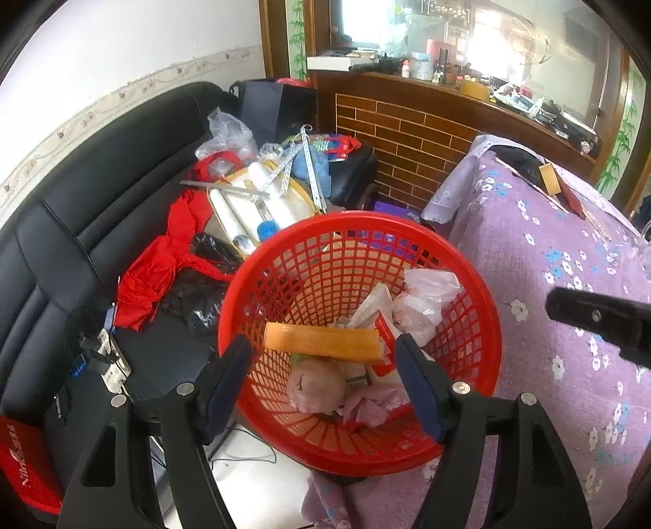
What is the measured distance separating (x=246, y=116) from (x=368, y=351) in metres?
0.958

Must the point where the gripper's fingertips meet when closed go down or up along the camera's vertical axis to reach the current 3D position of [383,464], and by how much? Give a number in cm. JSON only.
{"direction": "down", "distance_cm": 7.2}

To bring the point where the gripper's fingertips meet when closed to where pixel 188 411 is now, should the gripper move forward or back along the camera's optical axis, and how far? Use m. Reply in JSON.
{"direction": "back", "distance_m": 0.069}

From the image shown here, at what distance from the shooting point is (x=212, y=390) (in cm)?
7.2

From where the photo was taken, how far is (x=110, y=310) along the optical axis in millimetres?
569

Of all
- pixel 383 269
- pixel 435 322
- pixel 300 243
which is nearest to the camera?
pixel 435 322

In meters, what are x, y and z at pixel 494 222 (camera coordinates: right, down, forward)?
(0.229, -0.066, 0.276)

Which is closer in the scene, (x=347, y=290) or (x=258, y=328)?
(x=258, y=328)

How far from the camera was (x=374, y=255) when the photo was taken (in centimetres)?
24.6

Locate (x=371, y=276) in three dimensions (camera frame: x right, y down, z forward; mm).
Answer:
(50, 5, 261)

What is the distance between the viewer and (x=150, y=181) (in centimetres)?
66.2

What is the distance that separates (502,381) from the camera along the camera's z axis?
6.07 inches

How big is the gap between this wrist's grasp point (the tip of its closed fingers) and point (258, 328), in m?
0.091

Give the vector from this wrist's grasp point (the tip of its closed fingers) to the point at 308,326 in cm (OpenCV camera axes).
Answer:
(-1.3, 1.1, 7.6)

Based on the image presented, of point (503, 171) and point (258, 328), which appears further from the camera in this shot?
point (503, 171)

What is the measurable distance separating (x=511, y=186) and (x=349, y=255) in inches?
13.56

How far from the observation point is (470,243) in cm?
28.9

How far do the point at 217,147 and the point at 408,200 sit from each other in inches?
31.08

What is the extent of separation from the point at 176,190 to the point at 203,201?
155 millimetres

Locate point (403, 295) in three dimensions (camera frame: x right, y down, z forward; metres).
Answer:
(0.069, 0.020, 0.209)

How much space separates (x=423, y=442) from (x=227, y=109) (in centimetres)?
110.5

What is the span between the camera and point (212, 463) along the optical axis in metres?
0.630

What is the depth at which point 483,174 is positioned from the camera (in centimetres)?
36.7

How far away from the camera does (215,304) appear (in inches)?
21.73

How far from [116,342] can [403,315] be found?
29.07 inches

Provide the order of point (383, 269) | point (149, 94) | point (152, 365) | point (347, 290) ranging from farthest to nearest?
1. point (149, 94)
2. point (152, 365)
3. point (347, 290)
4. point (383, 269)

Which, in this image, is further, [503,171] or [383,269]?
[503,171]
